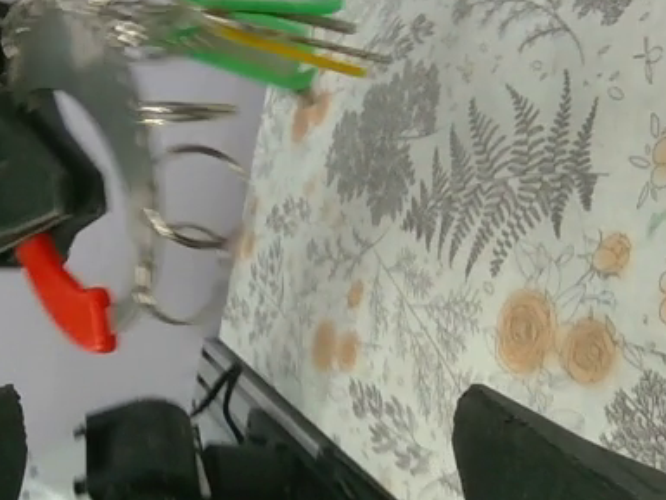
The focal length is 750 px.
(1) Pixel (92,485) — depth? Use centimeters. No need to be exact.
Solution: about 45 centimeters
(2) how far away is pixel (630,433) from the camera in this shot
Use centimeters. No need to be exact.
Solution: about 29 centimeters
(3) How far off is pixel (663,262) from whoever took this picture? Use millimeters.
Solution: about 291 millimeters
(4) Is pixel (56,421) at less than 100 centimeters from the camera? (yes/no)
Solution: yes
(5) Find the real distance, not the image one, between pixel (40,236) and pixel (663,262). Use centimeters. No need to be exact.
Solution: about 22 centimeters
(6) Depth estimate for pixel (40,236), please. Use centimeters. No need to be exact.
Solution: about 22 centimeters
